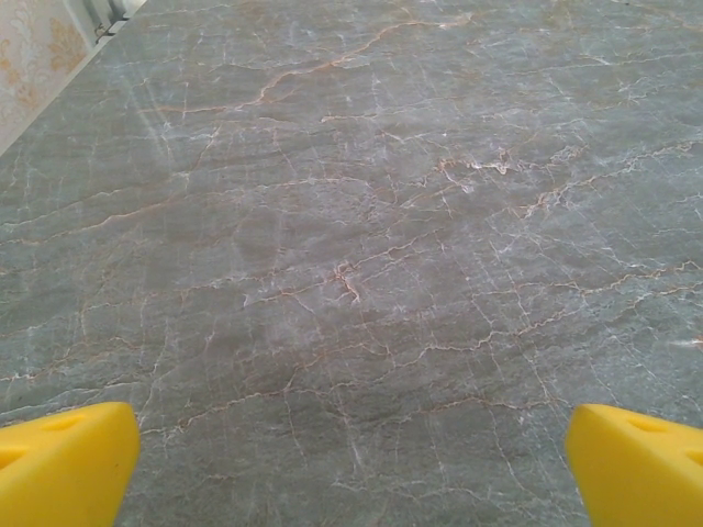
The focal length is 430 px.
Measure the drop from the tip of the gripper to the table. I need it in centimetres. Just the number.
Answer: 6.4
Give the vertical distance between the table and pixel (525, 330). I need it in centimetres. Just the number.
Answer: 0.0
